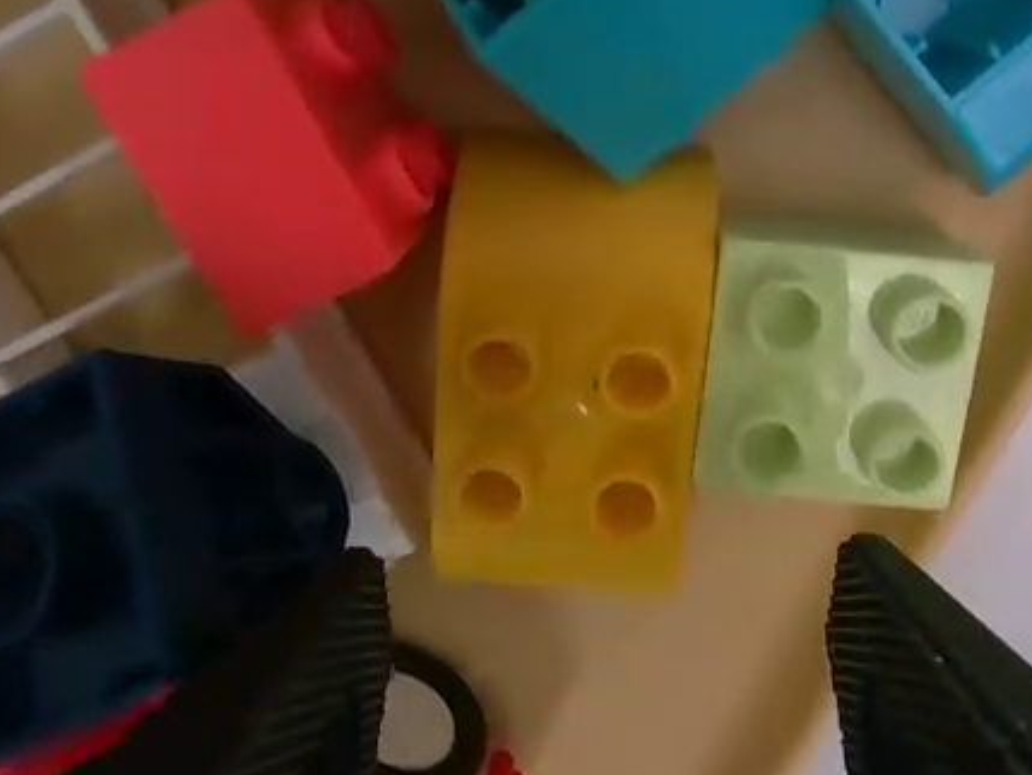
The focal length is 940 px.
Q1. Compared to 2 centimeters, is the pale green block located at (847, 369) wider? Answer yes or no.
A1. Yes

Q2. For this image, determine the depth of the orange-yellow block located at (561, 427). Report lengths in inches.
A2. 4.4 inches from the camera.

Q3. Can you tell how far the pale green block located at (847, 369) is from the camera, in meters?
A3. The depth is 0.112 meters.

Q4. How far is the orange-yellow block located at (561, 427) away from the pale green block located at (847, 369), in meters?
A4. 0.035 meters

